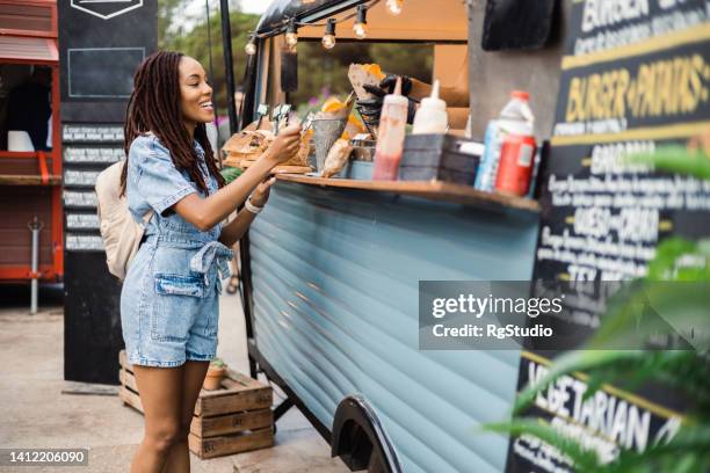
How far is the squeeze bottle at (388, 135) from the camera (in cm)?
256.4
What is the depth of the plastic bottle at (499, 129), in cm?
214.1
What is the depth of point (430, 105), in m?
2.45
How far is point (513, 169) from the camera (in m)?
2.09
